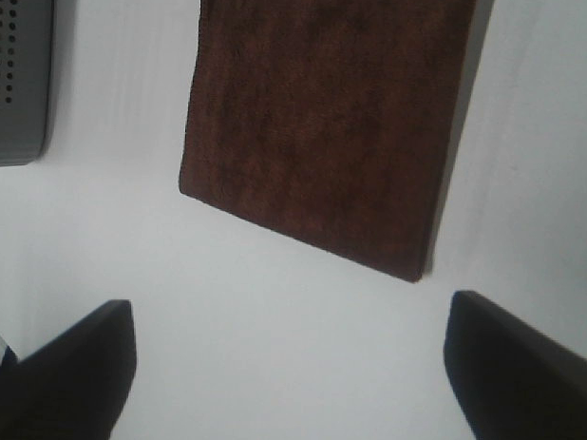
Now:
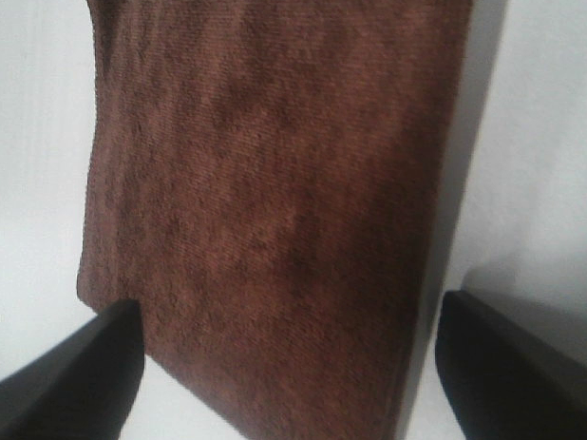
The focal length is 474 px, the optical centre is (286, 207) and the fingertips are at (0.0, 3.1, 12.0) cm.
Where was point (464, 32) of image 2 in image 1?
out of view
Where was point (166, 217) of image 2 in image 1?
[261, 113]
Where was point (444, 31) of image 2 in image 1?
out of view
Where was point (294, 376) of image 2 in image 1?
[365, 196]
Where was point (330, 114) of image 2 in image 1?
[394, 18]
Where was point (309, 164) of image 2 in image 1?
[378, 54]
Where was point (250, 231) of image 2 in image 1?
[331, 109]
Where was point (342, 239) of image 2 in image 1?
[401, 98]
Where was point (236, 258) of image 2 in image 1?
[320, 129]
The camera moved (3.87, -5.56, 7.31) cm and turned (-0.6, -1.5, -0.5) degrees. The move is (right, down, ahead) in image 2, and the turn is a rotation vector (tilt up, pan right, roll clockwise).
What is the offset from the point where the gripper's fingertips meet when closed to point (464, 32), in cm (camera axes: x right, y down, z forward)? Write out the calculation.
Same point in image 1: out of view, so can't triangulate
Estimated depth ≈ 10.7 cm
Right of the camera = (x − centre x) × depth / focal length = (464 − 286) × 10.7 / 474 = 4.0 cm
Down from the camera = (y − centre y) × depth / focal length = (32 − 207) × 10.7 / 474 = -4.0 cm
Offset = (right, down, depth) − fingertips = (4.0, -4.0, 10.7) − (0.0, 3.1, 12.0) = (4.0, -7.1, -1.3) cm
Is that point where the fingertips would close? no
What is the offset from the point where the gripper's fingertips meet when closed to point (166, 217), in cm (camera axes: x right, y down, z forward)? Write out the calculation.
Same point in image 1: (261, 113)
Lens distortion: small
With the camera's turn undone = (261, 113) rotated by (0.6, 1.5, 0.5) degrees = (274, 108)
Parallax in y = 108 − 217 = -109 px
Pixels from centre = 108 − 207 = -99 px
Depth = (focal length × move down − pixels from centre × move ahead) / parallax = (474 × (-5.56) − (-99) × 7.31) / (-109) = (-2635.44 − (-723.69)) / (-109) = -1911.75 / (-109) = 17.5 cm
Right of the camera = (x − centre x) × depth / focal length = (166 − 286) × 17.5 / 474 = -4.4 cm
Down from the camera = (y − centre y) × depth / focal length = (217 − 207) × 17.5 / 474 = 0.4 cm
Offset = (right, down, depth) − fingertips = (-4.4, 0.4, 17.5) − (0.0, 3.1, 12.0) = (-4.4, -2.7, 5.5) cm
Is that point where the fingertips would close? no
